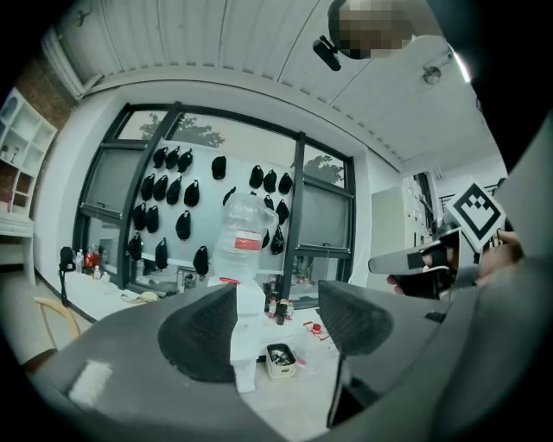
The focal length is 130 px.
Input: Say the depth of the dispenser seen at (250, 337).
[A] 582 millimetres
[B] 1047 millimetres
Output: [A]
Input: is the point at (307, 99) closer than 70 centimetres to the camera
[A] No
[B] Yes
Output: [A]
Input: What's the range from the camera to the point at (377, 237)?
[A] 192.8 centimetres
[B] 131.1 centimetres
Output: [B]
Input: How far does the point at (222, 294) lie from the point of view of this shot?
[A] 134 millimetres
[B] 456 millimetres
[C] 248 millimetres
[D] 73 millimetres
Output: [D]
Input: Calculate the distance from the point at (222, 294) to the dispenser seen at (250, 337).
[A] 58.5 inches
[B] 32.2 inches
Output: [B]
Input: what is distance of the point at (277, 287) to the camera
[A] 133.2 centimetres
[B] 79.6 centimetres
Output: [A]
